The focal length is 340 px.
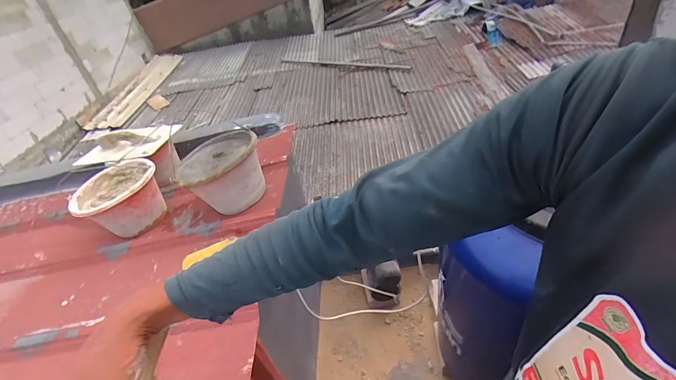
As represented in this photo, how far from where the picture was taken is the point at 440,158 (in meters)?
0.31

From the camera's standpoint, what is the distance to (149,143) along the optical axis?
110.9cm

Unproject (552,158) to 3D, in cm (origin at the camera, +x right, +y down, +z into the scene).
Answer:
(15.8, -2.4, 24.7)

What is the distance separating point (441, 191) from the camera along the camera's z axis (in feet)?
0.99

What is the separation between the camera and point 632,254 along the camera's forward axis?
0.689ft

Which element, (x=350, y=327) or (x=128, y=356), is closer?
(x=128, y=356)

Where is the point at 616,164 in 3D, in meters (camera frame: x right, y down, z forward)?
(0.181, -0.016, 0.218)

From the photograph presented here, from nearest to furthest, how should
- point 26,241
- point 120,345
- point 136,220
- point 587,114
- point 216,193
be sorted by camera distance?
point 587,114 → point 120,345 → point 216,193 → point 136,220 → point 26,241

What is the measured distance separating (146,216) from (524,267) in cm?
101.6

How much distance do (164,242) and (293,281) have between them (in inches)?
27.24

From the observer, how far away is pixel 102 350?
299 mm

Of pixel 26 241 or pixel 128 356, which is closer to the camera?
pixel 128 356

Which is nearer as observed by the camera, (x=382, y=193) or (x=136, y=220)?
(x=382, y=193)

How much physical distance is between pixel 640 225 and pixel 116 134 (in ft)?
4.39

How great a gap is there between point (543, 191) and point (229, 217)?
2.632ft

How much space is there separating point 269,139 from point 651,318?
112.3 centimetres

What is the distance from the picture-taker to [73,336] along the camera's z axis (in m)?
0.73

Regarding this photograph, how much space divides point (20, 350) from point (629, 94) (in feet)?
3.69

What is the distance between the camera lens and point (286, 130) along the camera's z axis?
1237 millimetres

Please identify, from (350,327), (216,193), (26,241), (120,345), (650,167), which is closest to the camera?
(650,167)

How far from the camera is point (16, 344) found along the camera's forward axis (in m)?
0.76

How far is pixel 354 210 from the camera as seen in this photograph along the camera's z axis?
347 mm

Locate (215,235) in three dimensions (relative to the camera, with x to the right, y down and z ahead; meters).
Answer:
(-0.323, 0.120, 0.885)
